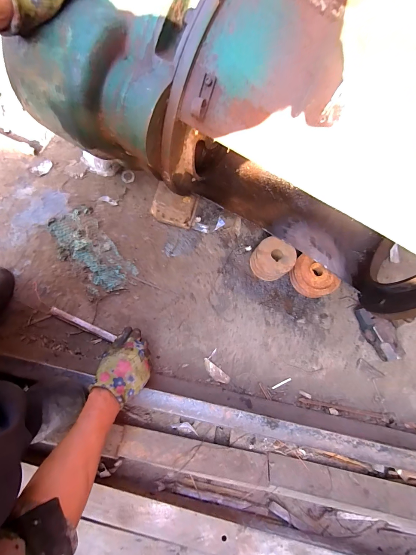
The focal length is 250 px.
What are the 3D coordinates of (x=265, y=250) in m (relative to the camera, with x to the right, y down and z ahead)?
(0.131, -0.060, 0.619)

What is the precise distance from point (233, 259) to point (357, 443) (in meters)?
0.476

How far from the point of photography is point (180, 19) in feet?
1.317

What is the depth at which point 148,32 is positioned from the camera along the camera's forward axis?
385mm

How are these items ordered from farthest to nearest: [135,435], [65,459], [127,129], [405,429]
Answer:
[405,429], [135,435], [127,129], [65,459]

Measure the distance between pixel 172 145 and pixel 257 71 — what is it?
16.2cm

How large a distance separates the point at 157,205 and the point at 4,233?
41.7cm

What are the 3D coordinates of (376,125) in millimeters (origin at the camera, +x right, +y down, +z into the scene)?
(212, -190, 357)

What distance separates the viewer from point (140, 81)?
39.3cm

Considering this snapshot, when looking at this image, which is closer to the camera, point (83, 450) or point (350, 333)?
point (83, 450)

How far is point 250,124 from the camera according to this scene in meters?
0.385

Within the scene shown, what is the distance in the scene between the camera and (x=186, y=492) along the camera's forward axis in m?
0.509

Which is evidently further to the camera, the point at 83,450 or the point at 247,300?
the point at 247,300

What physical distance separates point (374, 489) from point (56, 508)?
61.2 centimetres

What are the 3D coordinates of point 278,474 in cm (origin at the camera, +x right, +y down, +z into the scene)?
(14.6, 41.8, 51.0)

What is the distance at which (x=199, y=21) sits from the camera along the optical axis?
0.364m

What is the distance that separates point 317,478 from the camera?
1.702ft

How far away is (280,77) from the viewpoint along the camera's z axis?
1.183ft

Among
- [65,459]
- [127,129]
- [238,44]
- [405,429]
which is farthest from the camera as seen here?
[405,429]

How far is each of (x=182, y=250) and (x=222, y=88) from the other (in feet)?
1.199

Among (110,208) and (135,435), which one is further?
(110,208)

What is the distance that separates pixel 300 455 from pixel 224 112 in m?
0.680

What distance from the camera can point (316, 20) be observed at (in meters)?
0.360
